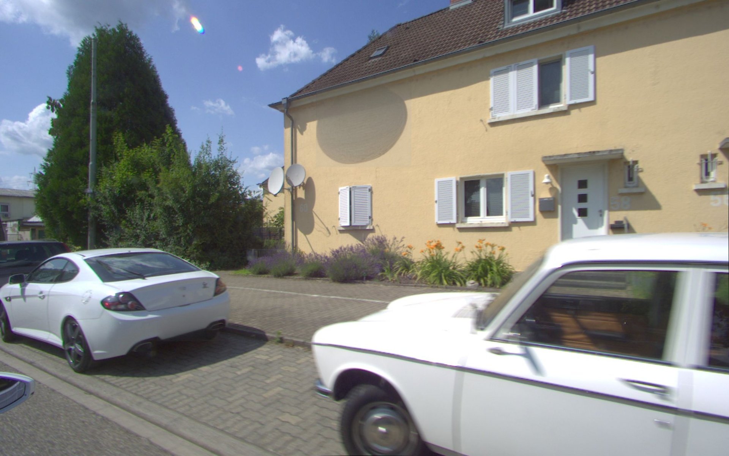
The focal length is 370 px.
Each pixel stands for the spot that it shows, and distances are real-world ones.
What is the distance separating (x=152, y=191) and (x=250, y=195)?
13.0 feet

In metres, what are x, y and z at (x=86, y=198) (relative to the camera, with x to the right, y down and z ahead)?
(-13.88, -1.76, 18.60)

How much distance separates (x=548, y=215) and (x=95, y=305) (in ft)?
31.9

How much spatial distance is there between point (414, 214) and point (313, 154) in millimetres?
4803

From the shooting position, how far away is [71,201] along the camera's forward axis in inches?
714

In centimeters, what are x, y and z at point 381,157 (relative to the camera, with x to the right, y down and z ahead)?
(56, -250, 1253)

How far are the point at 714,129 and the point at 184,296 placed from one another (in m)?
10.8

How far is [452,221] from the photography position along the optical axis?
11.2 metres

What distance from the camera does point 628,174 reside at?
29.3 feet

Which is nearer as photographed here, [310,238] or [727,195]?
[727,195]

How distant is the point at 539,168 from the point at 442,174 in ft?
8.92

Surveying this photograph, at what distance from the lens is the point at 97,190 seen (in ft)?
55.6

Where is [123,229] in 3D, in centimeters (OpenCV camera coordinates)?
(-1129, -26, 1747)

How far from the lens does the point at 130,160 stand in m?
17.4

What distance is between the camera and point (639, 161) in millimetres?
8800

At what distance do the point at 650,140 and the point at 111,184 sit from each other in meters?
20.1

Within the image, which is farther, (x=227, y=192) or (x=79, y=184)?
(x=79, y=184)

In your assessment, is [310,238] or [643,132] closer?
[643,132]

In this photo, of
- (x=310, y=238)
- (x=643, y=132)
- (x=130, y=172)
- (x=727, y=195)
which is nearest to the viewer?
(x=727, y=195)

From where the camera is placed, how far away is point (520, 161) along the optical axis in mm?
10167

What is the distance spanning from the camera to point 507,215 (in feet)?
33.9

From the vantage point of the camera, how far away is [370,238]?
12631mm

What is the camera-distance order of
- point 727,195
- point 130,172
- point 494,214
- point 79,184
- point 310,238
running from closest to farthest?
point 727,195 → point 494,214 → point 310,238 → point 130,172 → point 79,184
